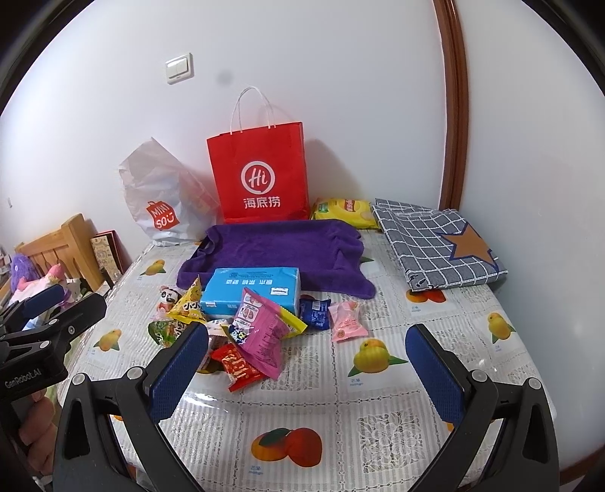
**How far is the spot at pixel <263, 303> from me, looking through this camera? (in centimeters)**
32.1 cm

**Distance, the spot at pixel <266, 277> to the spot at pixel <263, 303>? (in centimeters)**
5.9 cm

**Give an estimate of the distance between the spot at pixel <301, 389> and the spot at pixel <207, 364>. (in centimeters)**
14.5 cm

**From the camera, how far is the spot at pixel <207, 364>? (in centimeters)**
29.9 cm

**How far into the scene is the spot at pixel <266, 277>, counting from the camera? (in centimeters)**
37.0 cm

